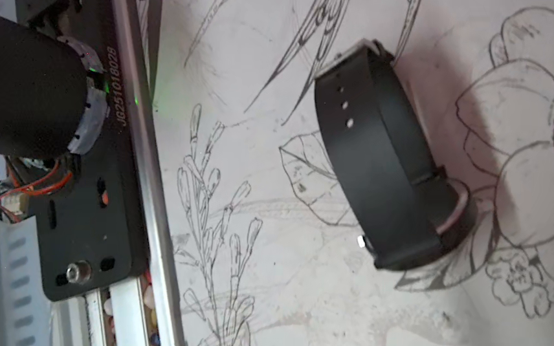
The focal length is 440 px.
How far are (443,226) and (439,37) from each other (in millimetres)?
80

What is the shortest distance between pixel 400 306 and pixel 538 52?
0.104 meters

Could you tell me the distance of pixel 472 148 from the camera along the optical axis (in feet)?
0.530

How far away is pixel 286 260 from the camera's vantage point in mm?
196

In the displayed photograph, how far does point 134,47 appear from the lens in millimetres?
257

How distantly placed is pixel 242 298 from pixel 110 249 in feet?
0.252

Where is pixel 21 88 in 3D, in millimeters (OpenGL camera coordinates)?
(-117, 36, -213)

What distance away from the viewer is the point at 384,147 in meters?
0.127

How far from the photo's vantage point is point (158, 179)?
0.240m

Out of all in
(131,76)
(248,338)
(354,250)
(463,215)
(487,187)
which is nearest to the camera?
(463,215)

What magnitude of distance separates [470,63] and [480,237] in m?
0.063

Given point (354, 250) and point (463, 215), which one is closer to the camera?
point (463, 215)

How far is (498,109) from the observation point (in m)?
0.159

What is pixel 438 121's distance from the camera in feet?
0.554

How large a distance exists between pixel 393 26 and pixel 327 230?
8.6 centimetres

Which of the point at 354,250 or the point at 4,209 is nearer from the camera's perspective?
the point at 354,250

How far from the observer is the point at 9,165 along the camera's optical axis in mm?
256

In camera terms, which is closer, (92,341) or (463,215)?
(463,215)

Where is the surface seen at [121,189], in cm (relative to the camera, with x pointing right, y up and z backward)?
(-8.0, -0.8, -23.6)

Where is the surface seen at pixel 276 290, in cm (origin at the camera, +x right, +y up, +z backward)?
(0.0, -5.0, -19.8)

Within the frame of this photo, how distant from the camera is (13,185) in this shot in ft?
0.880

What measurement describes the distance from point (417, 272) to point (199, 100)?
0.135 metres

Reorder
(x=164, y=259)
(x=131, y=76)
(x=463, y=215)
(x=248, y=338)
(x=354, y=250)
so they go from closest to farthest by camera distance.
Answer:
(x=463, y=215)
(x=354, y=250)
(x=248, y=338)
(x=164, y=259)
(x=131, y=76)
